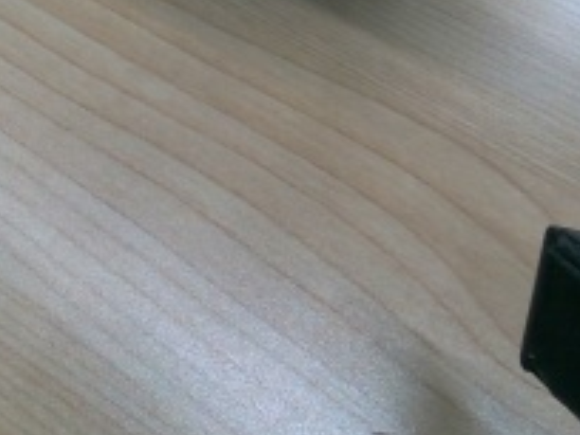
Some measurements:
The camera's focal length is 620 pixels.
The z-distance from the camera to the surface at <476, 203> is 0.14 meters.
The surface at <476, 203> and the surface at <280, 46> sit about 0.06 meters from each other.
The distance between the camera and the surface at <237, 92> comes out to 0.15 meters.
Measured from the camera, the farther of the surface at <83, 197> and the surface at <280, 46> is the surface at <280, 46>.
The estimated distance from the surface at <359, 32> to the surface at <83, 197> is 0.08 meters.
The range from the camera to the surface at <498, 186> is 0.14 meters.
